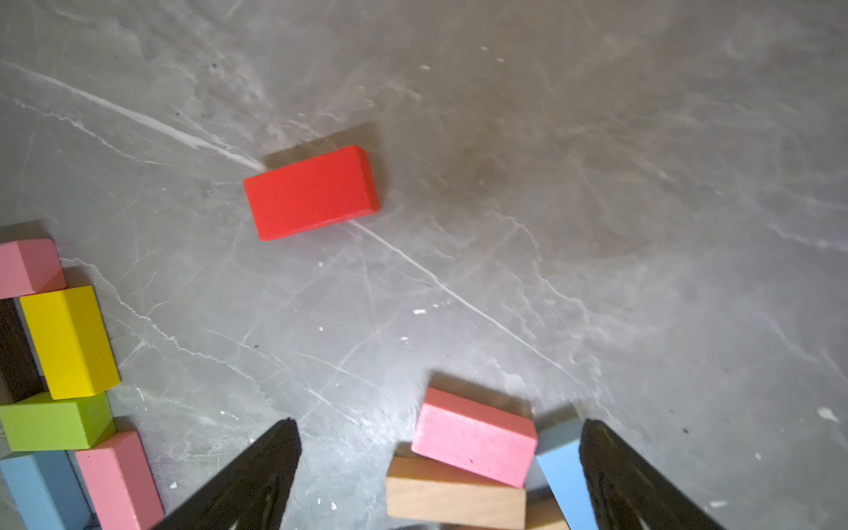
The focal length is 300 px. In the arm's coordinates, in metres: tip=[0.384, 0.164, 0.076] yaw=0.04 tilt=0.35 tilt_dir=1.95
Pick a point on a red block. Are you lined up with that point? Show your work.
Red block: pixel (311, 192)
Going straight down, the gripper lands at: (449, 346)
Error right in the image ~ -0.067 m
Error up in the image ~ 0.076 m
Image right, in the arm's axes = (cos(yaw), sin(yaw)) = (cos(0.04), sin(0.04)) = (0.999, 0.040)
Image up, in the arm's axes = (-sin(yaw), cos(yaw)) = (-0.040, 0.999)
Move = error right * image right + error up * image up = -0.067 * (0.999, 0.040) + 0.076 * (-0.040, 0.999) = (-0.070, 0.073) m
New position = tip + move = (0.384, 0.164) + (-0.070, 0.073) = (0.314, 0.237) m
Length of the move = sqrt((-0.070)**2 + 0.073**2) = 0.101 m
Lined up (within 0.02 m)? 0.101 >= 0.02, so no
